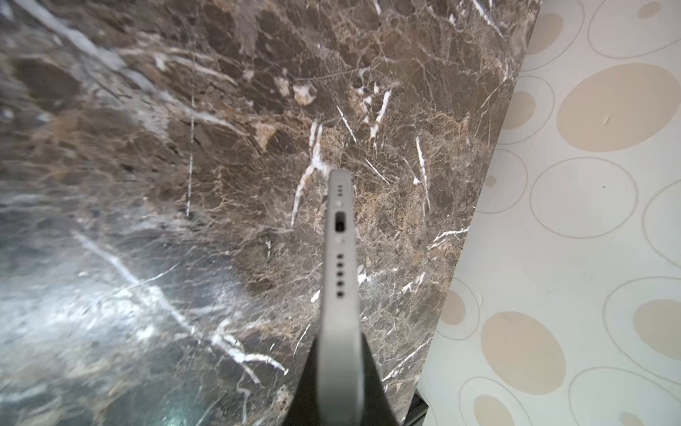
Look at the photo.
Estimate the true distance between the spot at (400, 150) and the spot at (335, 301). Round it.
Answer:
19 cm
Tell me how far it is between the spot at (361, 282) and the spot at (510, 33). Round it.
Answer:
32 cm
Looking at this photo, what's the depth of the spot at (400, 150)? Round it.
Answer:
22 cm
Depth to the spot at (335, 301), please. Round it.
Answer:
6 cm
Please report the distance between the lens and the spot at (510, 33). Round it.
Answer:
28 cm
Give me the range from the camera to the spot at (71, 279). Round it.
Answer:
11 cm
